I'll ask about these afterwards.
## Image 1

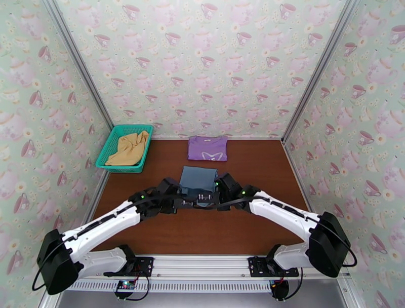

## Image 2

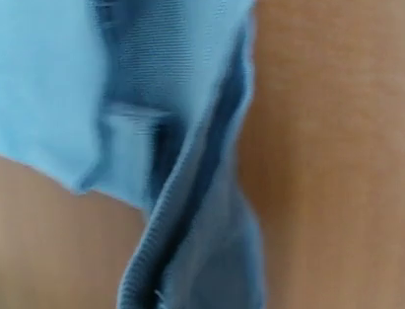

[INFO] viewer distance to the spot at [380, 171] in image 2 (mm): 180
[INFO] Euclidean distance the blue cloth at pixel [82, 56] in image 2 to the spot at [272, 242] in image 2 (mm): 151
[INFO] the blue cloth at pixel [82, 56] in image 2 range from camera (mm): 233
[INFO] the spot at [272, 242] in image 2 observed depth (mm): 217
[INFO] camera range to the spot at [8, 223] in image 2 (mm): 341
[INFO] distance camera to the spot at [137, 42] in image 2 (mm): 222
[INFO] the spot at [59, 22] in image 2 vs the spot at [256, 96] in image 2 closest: spot at [256, 96] in image 2
